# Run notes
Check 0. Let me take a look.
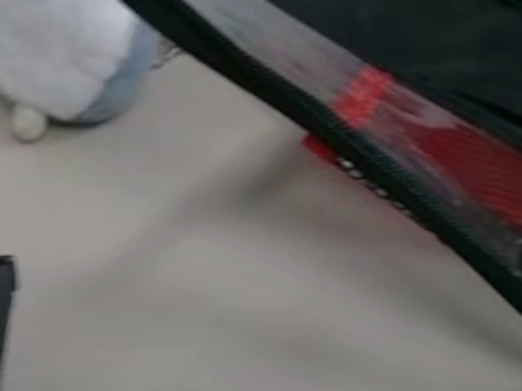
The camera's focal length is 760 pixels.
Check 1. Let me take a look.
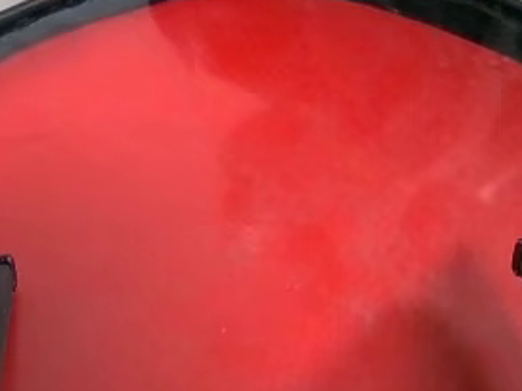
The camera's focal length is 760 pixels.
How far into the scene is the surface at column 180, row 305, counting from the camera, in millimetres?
The surface at column 180, row 305 is at a depth of 110 mm.
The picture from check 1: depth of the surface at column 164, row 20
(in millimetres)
The surface at column 164, row 20 has a depth from the camera of 145 mm.
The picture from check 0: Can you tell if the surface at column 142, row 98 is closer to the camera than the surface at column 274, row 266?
No
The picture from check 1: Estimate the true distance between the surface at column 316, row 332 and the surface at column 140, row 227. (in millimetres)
The actual distance between the surface at column 316, row 332 and the surface at column 140, row 227 is close to 31 mm.
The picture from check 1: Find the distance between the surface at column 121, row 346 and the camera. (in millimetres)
From where the picture was taken, the surface at column 121, row 346 is about 104 mm away.
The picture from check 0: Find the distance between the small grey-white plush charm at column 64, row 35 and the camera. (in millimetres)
Measured from the camera, the small grey-white plush charm at column 64, row 35 is 209 mm away.
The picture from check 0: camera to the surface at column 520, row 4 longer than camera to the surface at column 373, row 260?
Yes
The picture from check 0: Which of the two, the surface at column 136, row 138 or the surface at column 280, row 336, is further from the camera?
Of the surface at column 136, row 138 and the surface at column 280, row 336, the one with the larger depth is the surface at column 136, row 138.
